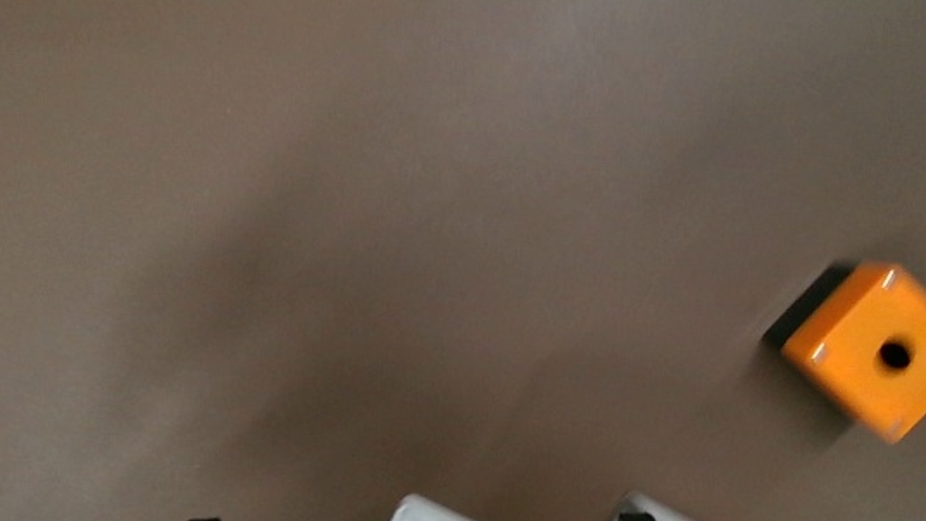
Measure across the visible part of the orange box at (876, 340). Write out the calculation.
Real span ≈ 8.1 cm
Opposite edges: (828, 393), (924, 291)
Span in pixels = √((924 - 828)² + (393 - 291)²) = 140 px
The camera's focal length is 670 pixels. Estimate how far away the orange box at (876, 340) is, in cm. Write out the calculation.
Depth = focal length × real span / span in pixels = 670 × 8.1 / 140 = 38.8 cm
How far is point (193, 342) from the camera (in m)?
0.457
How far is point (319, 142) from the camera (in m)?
0.442
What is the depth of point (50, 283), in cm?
45.3
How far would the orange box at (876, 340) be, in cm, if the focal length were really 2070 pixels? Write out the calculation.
Depth = focal length × real span / span in pixels = 2070 × 8.1 / 140 = 119.8 cm
